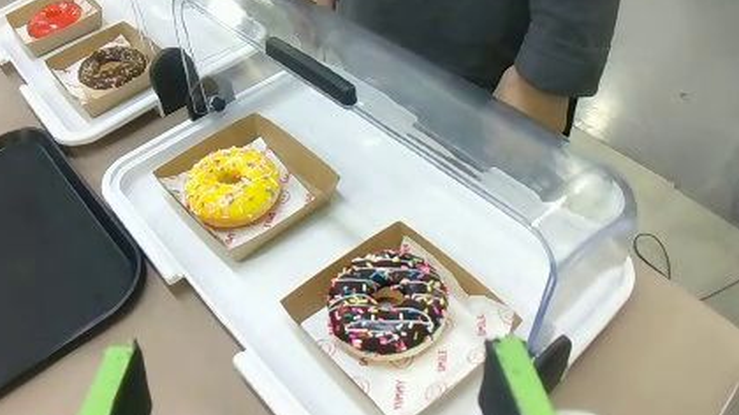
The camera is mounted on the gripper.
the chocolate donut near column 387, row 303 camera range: 468 mm.
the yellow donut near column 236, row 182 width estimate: 88 mm.
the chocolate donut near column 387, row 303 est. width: 90 mm.
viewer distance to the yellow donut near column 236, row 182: 602 mm.
